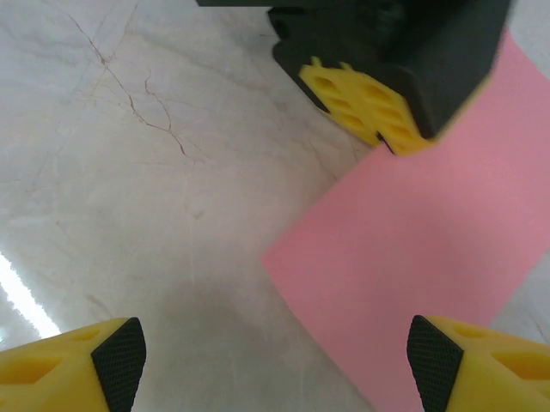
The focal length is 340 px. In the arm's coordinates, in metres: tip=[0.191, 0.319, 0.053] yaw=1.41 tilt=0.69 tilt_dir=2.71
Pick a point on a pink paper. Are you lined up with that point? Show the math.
Pink paper: pixel (438, 231)
Spot straight below the gripper: (251, 316)
Offset right in the picture: about 0.086 m
Offset up in the picture: about 0.035 m
Picture right, in the arm's axes = (cos(yaw), sin(yaw)) = (cos(1.41), sin(1.41)) = (0.160, 0.987)
Picture up, in the arm's axes = (-sin(yaw), cos(yaw)) = (-0.987, 0.160)
Move = offset right * picture right + offset up * picture up = 0.086 * (0.160, 0.987) + 0.035 * (-0.987, 0.160) = (-0.021, 0.090) m
Goal = tip + move = (0.191, 0.319) + (-0.021, 0.090) = (0.170, 0.409) m
Distance to move = sqrt((-0.021)^2 + 0.090^2) = 0.092 m
Lined up (within 0.02 m)? 0.092 >= 0.02, so no
